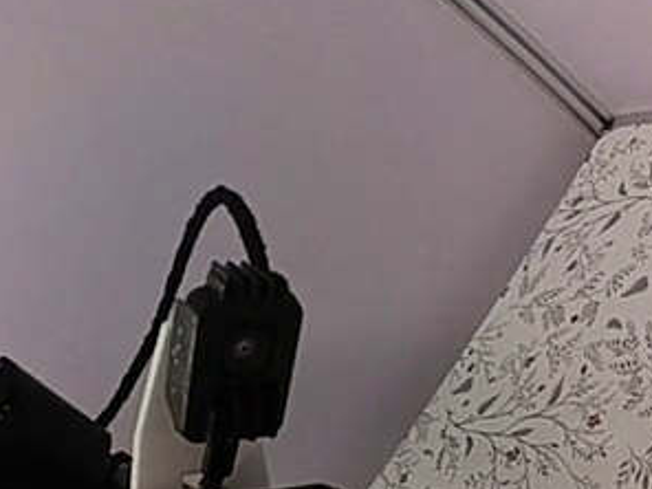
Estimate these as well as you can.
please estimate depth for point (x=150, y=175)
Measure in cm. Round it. 78 cm
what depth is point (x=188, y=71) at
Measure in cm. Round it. 79 cm
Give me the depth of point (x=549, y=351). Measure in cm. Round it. 68 cm
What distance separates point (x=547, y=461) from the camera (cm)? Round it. 58 cm
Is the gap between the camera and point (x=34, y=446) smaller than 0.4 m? Yes
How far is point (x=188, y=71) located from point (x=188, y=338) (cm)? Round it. 61 cm
